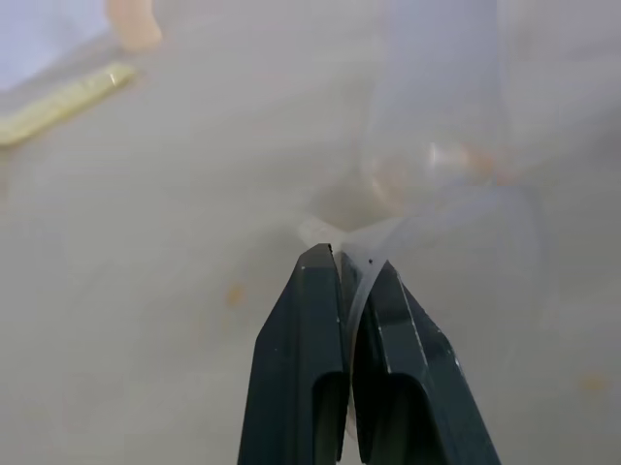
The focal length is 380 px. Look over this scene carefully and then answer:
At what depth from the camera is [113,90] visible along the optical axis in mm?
444

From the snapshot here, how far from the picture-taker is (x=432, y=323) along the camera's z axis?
65 mm

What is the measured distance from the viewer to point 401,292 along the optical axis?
70mm

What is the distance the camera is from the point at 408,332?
63mm

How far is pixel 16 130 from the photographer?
0.389 m

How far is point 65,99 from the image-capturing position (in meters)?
0.416

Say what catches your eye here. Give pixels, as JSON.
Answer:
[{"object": "funnel", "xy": [455, 228]}]

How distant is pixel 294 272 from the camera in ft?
0.242
